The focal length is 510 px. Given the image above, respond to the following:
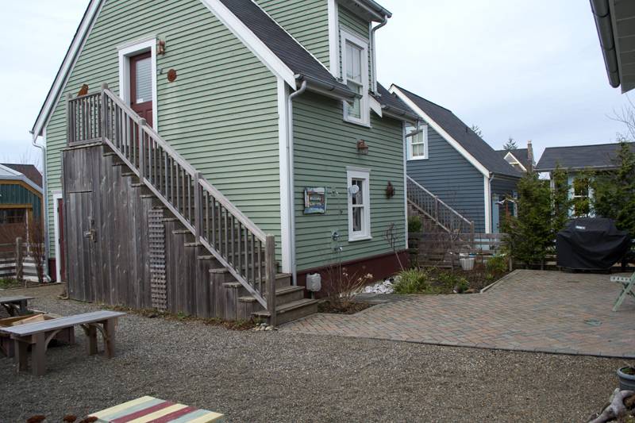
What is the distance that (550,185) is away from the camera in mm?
14047

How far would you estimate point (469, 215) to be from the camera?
66.8 ft

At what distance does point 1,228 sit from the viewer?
17.8 m

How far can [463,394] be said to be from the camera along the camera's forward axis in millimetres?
4820

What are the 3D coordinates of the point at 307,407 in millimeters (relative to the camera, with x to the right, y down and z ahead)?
(-90, 1769, 4586)

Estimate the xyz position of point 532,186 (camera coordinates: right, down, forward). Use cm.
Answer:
(578, -68, 1367)

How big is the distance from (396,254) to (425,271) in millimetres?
920

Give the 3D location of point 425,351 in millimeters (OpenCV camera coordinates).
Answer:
(1341, 1752, 6336)

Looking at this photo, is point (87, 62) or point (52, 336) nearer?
point (52, 336)

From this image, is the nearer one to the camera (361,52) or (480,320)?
(480,320)

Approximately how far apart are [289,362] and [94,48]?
10.4 meters

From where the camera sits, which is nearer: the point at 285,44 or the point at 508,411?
the point at 508,411

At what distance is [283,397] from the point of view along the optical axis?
4.87m

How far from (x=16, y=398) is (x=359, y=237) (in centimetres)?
788

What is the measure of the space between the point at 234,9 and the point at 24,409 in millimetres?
8315

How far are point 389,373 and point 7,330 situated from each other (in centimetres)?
429

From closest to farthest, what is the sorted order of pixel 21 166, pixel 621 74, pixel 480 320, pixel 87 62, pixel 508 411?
pixel 508 411
pixel 621 74
pixel 480 320
pixel 87 62
pixel 21 166

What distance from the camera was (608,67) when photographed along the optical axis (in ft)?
17.2

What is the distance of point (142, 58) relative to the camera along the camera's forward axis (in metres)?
12.1

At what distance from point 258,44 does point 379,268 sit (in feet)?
20.1

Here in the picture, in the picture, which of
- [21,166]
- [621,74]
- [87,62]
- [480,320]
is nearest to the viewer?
[621,74]

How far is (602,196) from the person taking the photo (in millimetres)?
13320

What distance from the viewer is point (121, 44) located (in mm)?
12133
